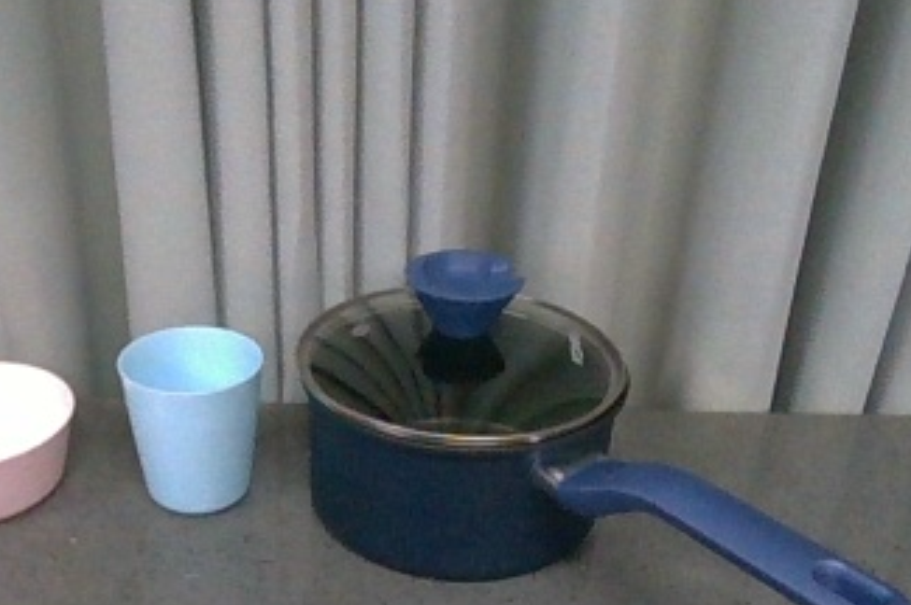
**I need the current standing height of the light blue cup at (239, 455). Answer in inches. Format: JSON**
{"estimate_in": 3.1}

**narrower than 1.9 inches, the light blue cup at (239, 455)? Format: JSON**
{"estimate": false}

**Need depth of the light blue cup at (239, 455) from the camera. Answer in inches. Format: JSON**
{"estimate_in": 23.7}

